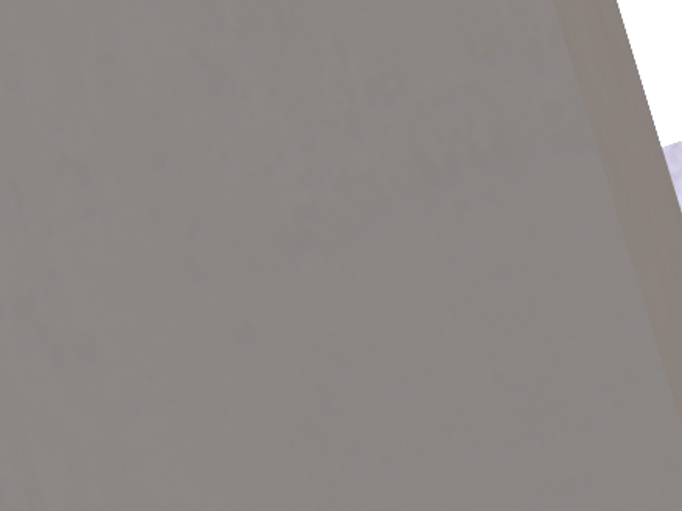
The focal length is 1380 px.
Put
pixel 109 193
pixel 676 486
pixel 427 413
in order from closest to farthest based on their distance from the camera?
1. pixel 676 486
2. pixel 427 413
3. pixel 109 193

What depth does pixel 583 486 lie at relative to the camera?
0.90m

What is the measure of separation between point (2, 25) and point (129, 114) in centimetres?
13

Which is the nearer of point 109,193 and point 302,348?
point 302,348

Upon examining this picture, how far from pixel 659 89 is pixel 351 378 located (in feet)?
18.9

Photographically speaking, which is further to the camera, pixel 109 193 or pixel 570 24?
pixel 109 193

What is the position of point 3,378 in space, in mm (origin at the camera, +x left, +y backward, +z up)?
(260, -1096, -96)

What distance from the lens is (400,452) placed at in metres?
0.96

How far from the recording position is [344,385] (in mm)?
973

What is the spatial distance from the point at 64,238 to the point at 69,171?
0.05 m

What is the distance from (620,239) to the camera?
88 centimetres

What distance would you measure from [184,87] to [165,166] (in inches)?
2.3

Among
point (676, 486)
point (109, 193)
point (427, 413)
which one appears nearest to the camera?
point (676, 486)

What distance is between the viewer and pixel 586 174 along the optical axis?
89 cm

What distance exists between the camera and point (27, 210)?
1081 millimetres

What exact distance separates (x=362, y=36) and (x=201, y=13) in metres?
0.13

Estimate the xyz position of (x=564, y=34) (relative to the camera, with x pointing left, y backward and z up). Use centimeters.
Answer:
(-15, -90, 14)

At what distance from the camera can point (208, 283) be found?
1016mm

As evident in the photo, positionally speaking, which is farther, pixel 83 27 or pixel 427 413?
pixel 83 27

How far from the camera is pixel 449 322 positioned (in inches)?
36.9

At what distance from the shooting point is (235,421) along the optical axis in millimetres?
1011

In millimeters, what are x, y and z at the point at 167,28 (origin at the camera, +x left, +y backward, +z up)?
(124, -1023, 162)

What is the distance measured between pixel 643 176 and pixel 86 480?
48 cm
